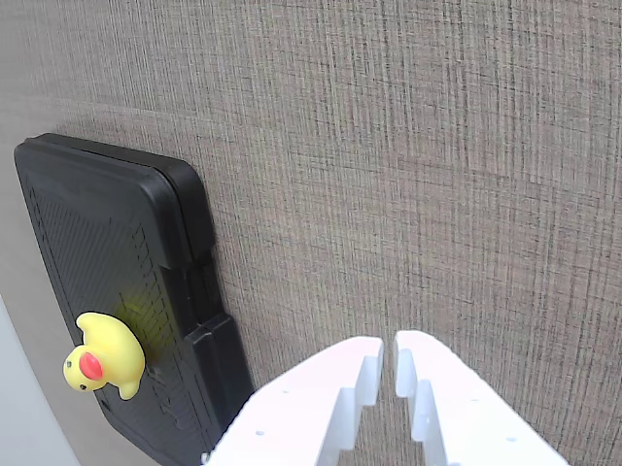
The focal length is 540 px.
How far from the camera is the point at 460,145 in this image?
10.9 centimetres

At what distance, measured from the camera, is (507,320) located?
0.398ft

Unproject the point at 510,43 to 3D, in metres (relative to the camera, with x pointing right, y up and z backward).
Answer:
(0.031, 0.036, -0.092)

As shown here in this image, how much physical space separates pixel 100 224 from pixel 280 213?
0.245ft

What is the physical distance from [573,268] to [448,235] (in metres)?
0.03

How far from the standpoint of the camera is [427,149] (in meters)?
0.11

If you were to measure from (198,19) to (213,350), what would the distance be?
0.11 metres

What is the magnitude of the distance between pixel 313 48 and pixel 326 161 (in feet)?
0.10

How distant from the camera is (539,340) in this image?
11.8 cm

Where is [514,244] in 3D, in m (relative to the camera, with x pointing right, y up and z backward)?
(0.036, -0.003, -0.111)

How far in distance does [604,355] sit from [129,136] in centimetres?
16.7

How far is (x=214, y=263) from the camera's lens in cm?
17.7

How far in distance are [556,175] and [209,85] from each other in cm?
9.7

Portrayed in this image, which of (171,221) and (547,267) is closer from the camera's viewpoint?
(547,267)

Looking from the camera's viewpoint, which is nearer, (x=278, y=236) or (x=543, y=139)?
(x=543, y=139)

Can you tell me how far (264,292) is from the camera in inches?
6.63

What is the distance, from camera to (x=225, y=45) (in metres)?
0.13

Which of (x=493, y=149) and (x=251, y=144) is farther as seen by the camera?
(x=251, y=144)

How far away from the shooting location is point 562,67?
0.289 feet

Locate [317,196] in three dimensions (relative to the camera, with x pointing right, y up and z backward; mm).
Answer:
(-8, 9, -138)

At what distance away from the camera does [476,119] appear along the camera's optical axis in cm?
10.4
